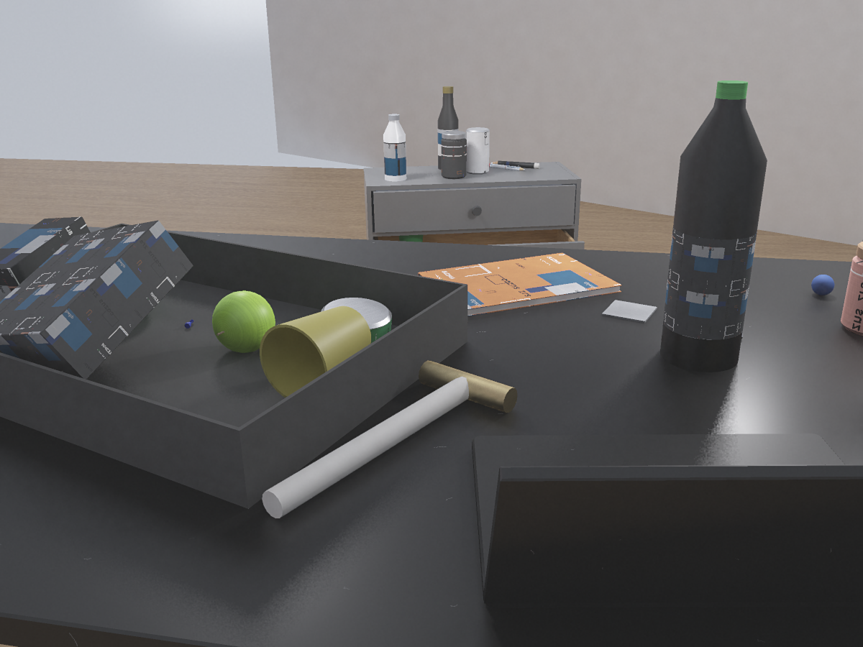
Query: Which of the bottle at column 714, row 237 and the book at column 526, row 282 is the camera farther from?
Result: book
Query: Which lies at a shorter distance from the camera: the point at column 362, row 272 or the hammer at column 389, row 433?
Result: hammer at column 389, row 433
Query: Say how far the bottle at column 714, row 237 is from the tile at column 629, row 311. (Unit: centimeters) Digits only.
Result: 23.9
Query: Of the two, the point at column 464, row 331 and the point at column 570, row 149, which one is farther back?
Result: point at column 570, row 149
Query: What depth does the camera see the tile at column 629, row 311 at? (Unit: centimeters) Digits only.
Result: 108.6
Query: What is the depth value of the point at column 649, row 430? (Unit: centimeters) Digits only.
Result: 80.0
Query: Does the point at column 705, row 372 fall at a range of less than 41 cm from the camera? (yes/no)
Result: no
Query: Between the book at column 526, row 282 and the hammer at column 389, row 433, how far is it? (Unit: centimeters) Digits only.
Result: 47.9
